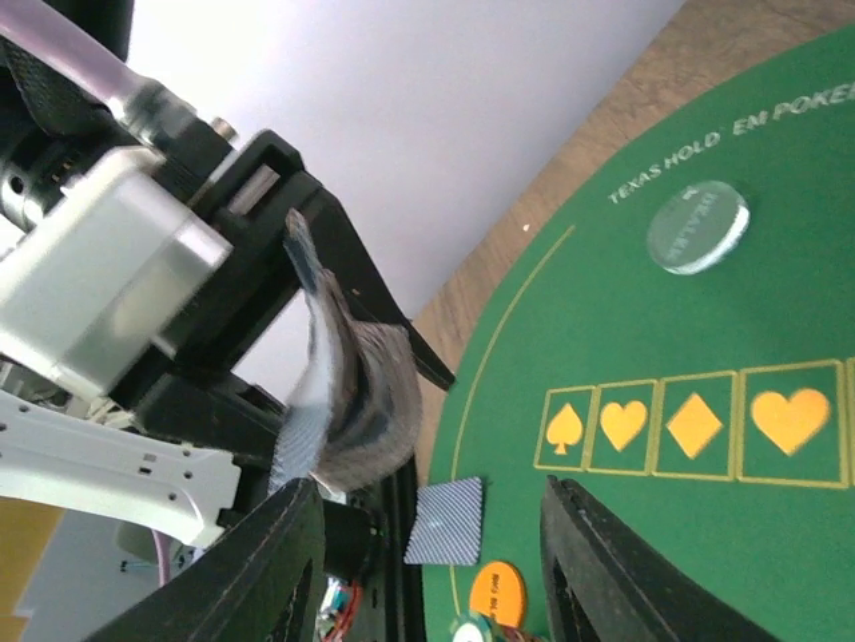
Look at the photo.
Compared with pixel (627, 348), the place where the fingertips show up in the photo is lower.
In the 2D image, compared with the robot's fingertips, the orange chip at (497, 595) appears lower.
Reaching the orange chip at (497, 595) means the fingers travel 4.3cm to the right, 22.6cm down and 15.3cm forward.
